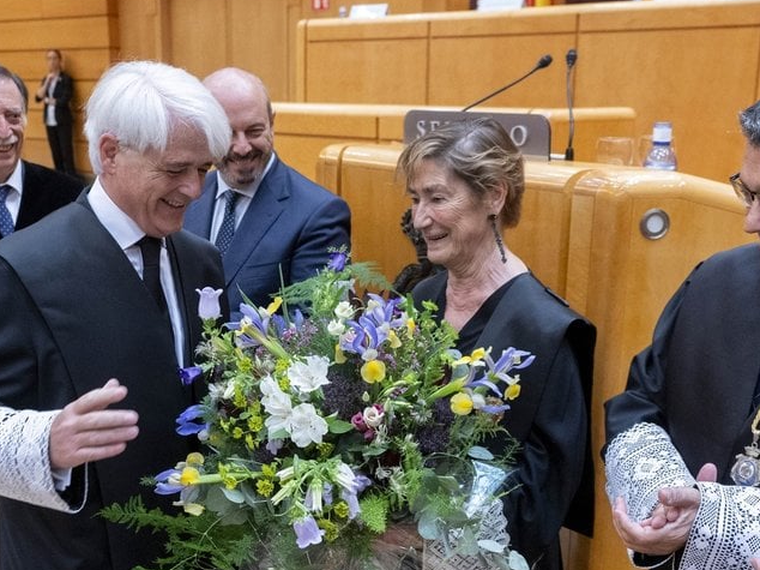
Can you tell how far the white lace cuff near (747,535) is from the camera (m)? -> 1.32 meters
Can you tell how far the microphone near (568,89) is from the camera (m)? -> 2.39 meters
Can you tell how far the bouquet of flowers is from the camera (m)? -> 1.29 meters
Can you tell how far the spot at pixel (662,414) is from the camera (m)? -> 1.57 meters
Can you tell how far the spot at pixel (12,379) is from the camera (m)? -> 1.52 meters
